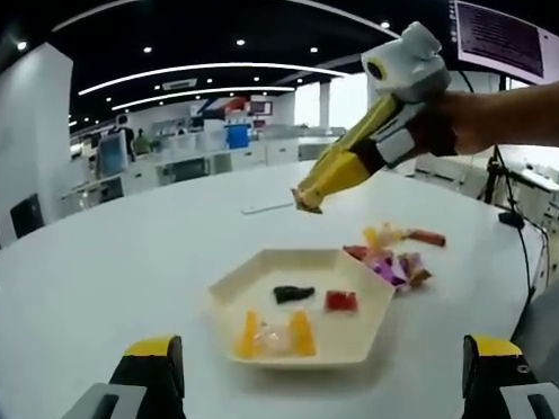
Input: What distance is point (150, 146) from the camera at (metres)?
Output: 5.335 metres
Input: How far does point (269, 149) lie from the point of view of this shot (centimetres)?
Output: 260.2 centimetres
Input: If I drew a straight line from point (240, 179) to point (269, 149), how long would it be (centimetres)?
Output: 171.1 centimetres
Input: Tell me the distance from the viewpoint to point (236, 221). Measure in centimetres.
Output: 56.1 centimetres
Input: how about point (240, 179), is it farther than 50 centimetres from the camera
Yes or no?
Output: Yes
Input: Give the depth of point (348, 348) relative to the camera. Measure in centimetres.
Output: 20.2 centimetres
